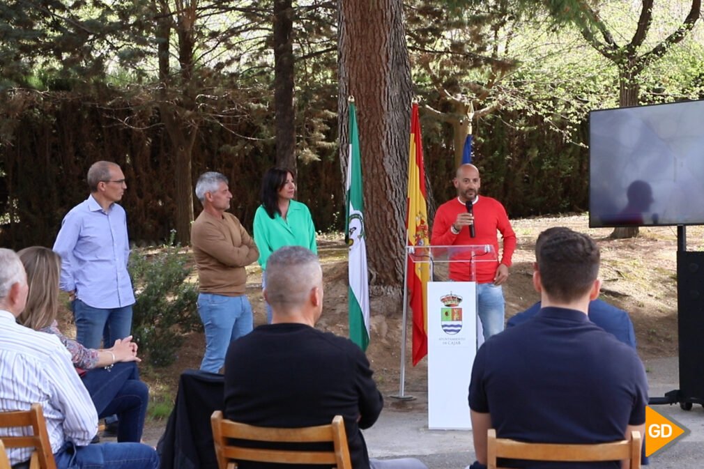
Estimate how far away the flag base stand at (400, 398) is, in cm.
712.5
